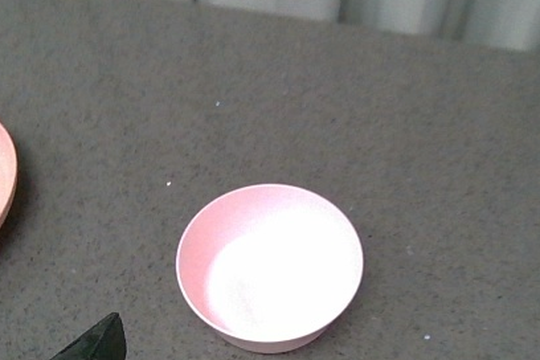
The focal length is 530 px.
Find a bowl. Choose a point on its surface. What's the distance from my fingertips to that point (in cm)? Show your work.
Where the fingertips would meet: pixel (330, 327), depth ≈ 10.0 cm
Bowl: pixel (269, 256), depth ≈ 39.4 cm
Ahead = object depth - fingertip depth = 39.4 - 10.0 = 29.4 cm
Right of the fingertips ≈ -2.3 cm
Down from the fingertips ≈ 1.3 cm
Distance = sqrt(ahead^2 + right^2 + down^2) = sqrt(29.4^2 + (-2.3)^2 + 1.3^2) = 29.5 cm
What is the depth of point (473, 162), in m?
0.465
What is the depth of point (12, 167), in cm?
41.4
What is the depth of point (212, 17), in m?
0.600
